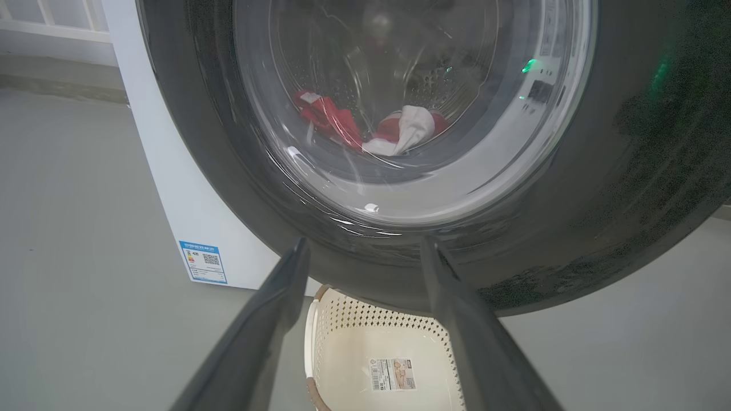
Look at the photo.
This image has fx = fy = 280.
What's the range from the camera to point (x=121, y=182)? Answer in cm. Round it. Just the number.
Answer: 69
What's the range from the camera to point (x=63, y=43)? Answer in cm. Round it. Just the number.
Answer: 93
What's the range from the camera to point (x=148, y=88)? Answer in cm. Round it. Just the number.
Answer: 30
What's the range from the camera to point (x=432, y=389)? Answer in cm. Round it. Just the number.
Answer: 50
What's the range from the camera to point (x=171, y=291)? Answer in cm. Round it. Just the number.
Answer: 52
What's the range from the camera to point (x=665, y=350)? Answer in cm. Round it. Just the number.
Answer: 69
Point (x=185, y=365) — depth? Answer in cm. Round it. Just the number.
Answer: 44
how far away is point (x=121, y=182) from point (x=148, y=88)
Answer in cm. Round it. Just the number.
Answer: 54
